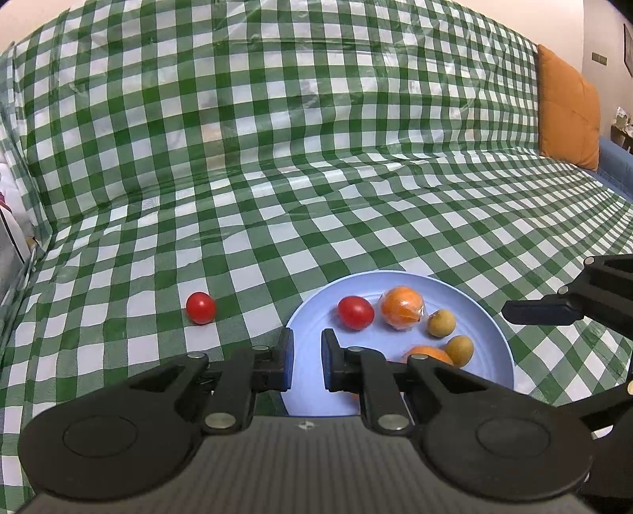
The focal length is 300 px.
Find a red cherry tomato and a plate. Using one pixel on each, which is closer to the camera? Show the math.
Red cherry tomato: pixel (355, 311), depth ≈ 24.8 cm
Plate: pixel (308, 397), depth ≈ 20.4 cm
Depths: 20.4 < 24.8
Closer to the camera: plate
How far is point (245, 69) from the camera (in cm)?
41.3
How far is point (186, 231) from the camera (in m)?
0.376
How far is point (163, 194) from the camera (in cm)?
45.2
